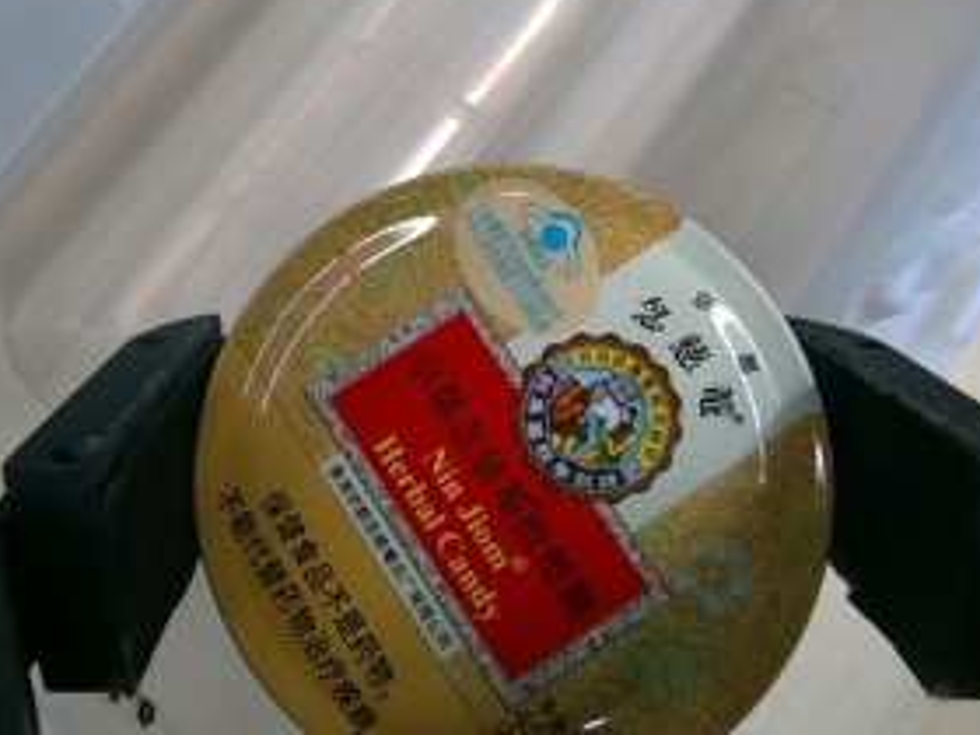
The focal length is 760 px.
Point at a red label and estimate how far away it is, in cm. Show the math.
Pixel: (540, 575)
Endpoints: (393, 355), (580, 634)
Span in the image = √((580 − 393)² + (634 − 355)²) = 336 px
Real span ≈ 3.4 cm
Distance from the camera = focal length × real span / span in the image = 760 × 3.4 / 336 = 7.7 cm
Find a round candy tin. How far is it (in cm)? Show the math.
Pixel: (516, 498)
Endpoints: (200, 452), (823, 445)
Span in the image = √((823 − 200)² + (452 − 445)²) = 623 px
Real span ≈ 6.6 cm
Distance from the camera = focal length × real span / span in the image = 760 × 6.6 / 623 = 8.1 cm
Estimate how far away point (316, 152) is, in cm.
23.8
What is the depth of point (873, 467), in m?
0.08
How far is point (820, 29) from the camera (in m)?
0.24
